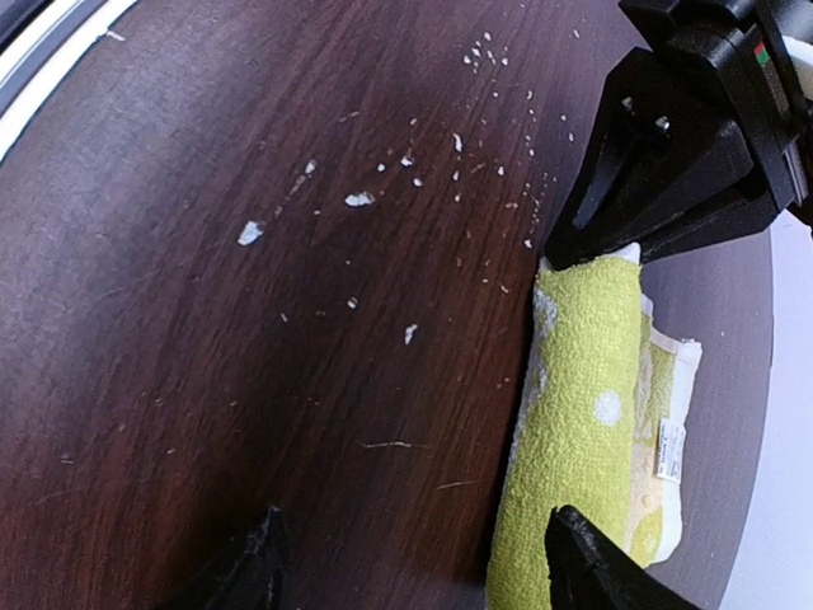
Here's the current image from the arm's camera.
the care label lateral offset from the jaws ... right 13 centimeters
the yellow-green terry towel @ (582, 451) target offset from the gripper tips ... right 5 centimeters, up 0 centimeters, forward 3 centimeters
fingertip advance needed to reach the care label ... 8 centimeters
